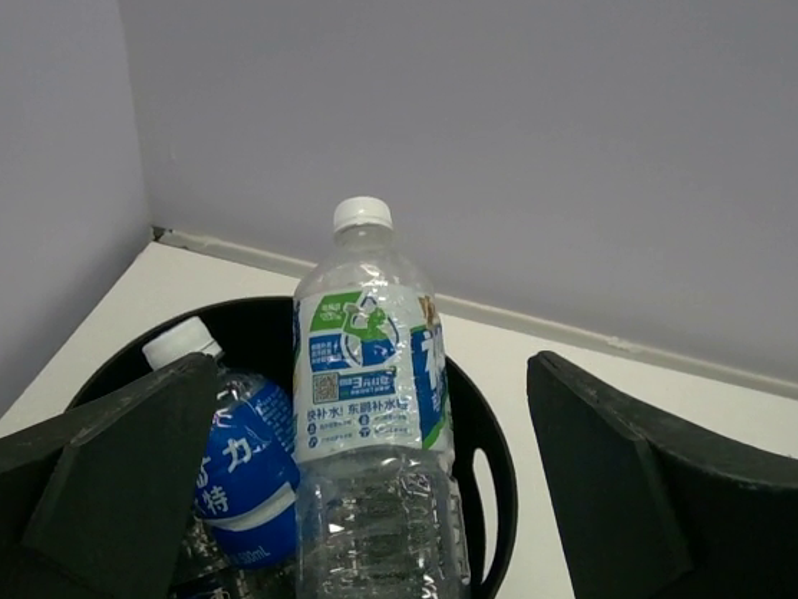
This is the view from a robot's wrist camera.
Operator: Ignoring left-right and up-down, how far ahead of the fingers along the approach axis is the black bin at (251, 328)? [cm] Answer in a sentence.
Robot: Along the tool axis, the black bin at (251, 328) sits beyond the tool tip by 10.1 cm.
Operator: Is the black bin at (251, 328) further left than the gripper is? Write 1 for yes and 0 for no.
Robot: 1
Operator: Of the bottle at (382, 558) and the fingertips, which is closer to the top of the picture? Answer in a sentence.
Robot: The fingertips are closer to the top edge than the bottle at (382, 558).
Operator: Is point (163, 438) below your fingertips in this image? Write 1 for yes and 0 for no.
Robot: 1.
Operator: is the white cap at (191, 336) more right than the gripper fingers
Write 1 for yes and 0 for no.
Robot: 0
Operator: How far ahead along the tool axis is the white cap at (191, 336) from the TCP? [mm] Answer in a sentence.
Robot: In the gripper's forward direction, the gap from the tips to the white cap at (191, 336) measures 72 mm.
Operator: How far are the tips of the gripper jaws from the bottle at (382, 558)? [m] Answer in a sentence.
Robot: The distance from the fingertips to the bottle at (382, 558) is 0.094 m.
